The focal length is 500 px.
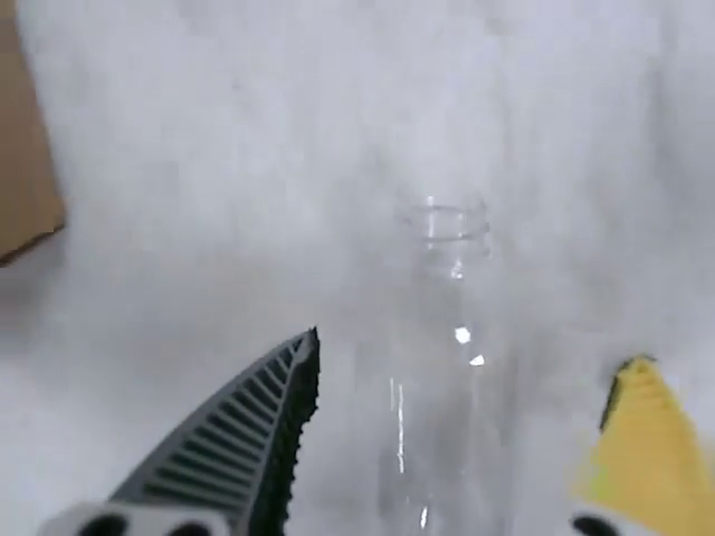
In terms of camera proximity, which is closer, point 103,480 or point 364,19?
point 364,19

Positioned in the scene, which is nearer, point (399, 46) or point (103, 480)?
point (399, 46)

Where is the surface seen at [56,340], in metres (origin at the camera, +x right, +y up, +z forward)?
(-0.086, -0.020, 0.144)

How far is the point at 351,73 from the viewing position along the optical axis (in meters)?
0.123

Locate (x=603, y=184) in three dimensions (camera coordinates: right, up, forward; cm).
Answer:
(6.5, 2.2, 13.5)

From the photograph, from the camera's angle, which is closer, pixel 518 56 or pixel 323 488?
pixel 518 56

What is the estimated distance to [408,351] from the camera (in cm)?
14.8

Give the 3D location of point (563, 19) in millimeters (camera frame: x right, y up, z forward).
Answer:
(49, 59, 120)

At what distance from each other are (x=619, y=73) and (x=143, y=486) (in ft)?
0.448

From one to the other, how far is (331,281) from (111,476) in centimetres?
9.4

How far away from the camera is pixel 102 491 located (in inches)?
6.29

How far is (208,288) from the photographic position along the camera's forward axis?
14.0cm

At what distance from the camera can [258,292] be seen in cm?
14.1

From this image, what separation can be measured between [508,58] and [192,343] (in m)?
0.113

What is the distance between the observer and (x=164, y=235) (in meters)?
0.135

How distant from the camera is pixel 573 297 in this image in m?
0.145

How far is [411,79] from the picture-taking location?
0.407 feet

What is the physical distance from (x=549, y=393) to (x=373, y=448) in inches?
2.22

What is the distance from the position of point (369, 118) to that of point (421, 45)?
21 millimetres

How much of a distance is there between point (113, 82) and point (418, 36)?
75 mm

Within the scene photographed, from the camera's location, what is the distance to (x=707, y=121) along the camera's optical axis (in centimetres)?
13.0
